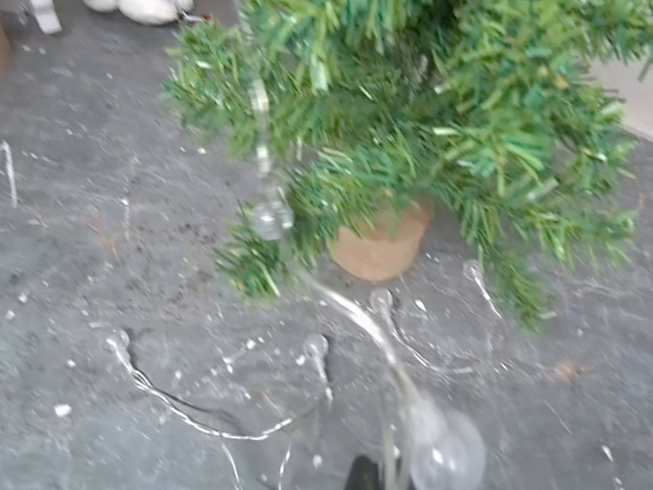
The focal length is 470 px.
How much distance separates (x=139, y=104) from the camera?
461 millimetres

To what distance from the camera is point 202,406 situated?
31.8 centimetres

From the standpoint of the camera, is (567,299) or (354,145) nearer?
(354,145)

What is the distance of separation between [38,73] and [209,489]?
0.389m

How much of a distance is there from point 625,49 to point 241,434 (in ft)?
0.951

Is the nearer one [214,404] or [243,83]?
[243,83]

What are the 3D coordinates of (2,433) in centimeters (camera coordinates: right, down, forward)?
(-18.1, 9.8, 30.3)

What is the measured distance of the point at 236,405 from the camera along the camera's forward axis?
32.0 centimetres

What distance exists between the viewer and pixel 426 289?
0.378 metres

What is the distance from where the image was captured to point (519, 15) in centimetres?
15.2

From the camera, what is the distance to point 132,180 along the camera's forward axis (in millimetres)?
411

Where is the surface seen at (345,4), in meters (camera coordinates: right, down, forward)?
(0.007, -0.082, 0.167)

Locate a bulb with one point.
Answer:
(446, 451)

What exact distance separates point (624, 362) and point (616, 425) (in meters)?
0.052

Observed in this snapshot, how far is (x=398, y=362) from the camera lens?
32.8 cm

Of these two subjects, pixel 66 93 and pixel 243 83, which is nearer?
pixel 243 83

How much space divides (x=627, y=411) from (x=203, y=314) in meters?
0.319

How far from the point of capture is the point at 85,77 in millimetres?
475

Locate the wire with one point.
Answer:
[359, 321]
